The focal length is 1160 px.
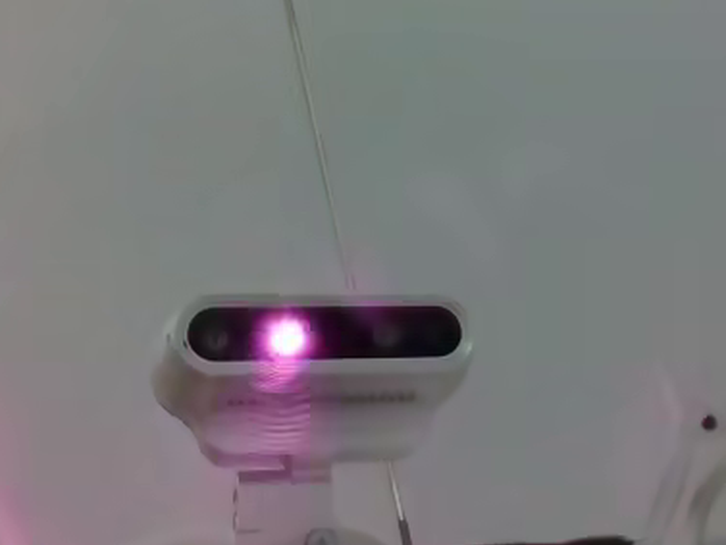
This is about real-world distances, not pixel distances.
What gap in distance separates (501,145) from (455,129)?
3.0 cm

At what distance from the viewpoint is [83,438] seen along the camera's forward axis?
0.71 metres

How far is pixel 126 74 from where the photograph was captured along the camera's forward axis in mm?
704

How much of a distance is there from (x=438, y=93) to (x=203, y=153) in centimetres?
14.7

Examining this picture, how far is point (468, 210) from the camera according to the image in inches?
27.96

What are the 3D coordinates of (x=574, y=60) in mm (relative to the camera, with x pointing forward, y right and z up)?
(709, 131, 131)

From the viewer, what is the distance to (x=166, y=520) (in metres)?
0.71

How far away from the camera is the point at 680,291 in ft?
2.36

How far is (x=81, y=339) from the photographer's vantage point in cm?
70.9

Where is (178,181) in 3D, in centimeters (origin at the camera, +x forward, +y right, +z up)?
(70.6, -11.1, 5.5)

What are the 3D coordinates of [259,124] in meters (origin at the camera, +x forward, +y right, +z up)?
(0.705, -0.063, 0.090)

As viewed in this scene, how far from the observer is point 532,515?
2.356 feet

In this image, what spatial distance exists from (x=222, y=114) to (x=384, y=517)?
262 mm

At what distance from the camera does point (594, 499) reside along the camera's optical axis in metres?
0.72

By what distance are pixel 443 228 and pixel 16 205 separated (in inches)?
10.06

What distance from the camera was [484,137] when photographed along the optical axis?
0.71 m

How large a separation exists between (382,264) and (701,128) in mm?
217

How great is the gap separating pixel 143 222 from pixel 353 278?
130 mm
